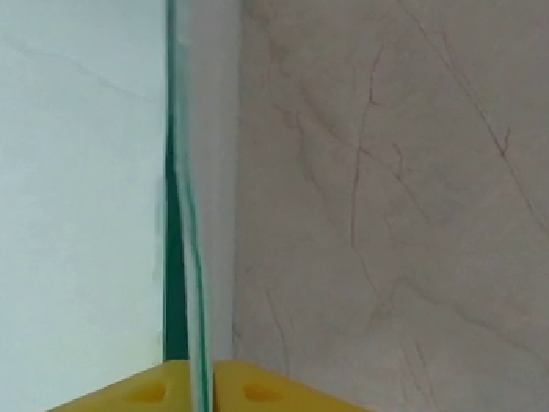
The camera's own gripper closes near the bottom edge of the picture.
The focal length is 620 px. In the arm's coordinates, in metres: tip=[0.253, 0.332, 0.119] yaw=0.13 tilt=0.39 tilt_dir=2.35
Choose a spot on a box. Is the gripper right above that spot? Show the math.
Box: pixel (54, 144)
Spot straight below the gripper: (284, 221)
Offset right in the picture ≈ -0.025 m
Offset up in the picture ≈ 0.037 m
Picture right, in the arm's axes = (cos(yaw), sin(yaw)) = (cos(0.13), sin(0.13)) = (0.992, 0.130)
Picture up, in the arm's axes = (-sin(yaw), cos(yaw)) = (-0.130, 0.992)
Move = offset right * picture right + offset up * picture up = -0.025 * (0.992, 0.130) + 0.037 * (-0.130, 0.992) = (-0.030, 0.033) m
New position = tip + move = (0.253, 0.332) + (-0.030, 0.033) = (0.223, 0.365) m
Length of the move = sqrt((-0.030)^2 + 0.033^2) = 0.045 m
Lined up (within 0.02 m)? 0.045 >= 0.02, so no
